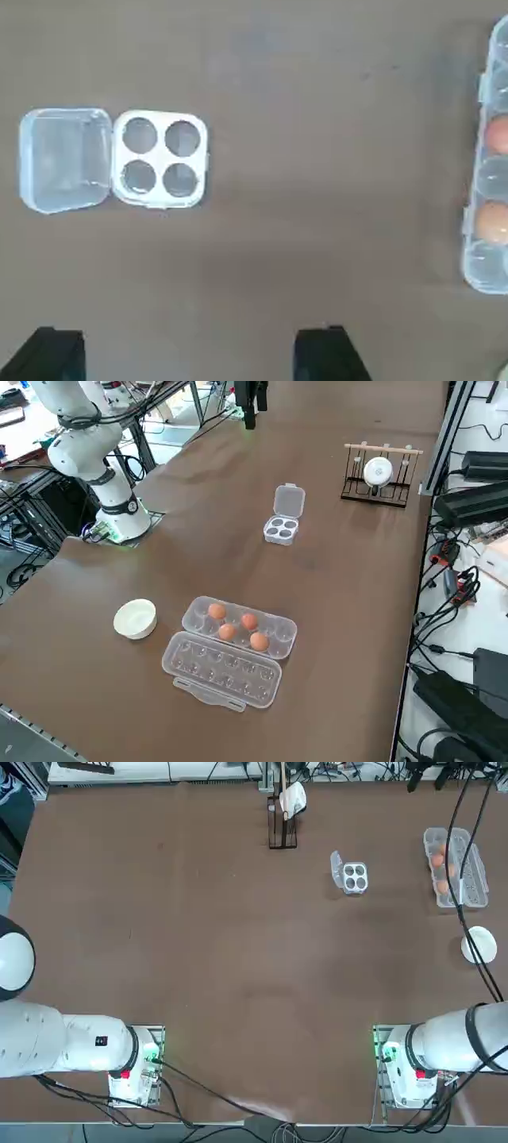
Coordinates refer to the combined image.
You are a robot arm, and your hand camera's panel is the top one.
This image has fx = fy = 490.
Work out how far the surface at <451, 236> is from the camera's viewpoint. Answer: 59 cm
Work out how far the surface at <107, 137> is from the camera's viewpoint. Answer: 53 cm
Is the surface at <75, 31> more than 100 cm from where the picture was taken? Answer: no
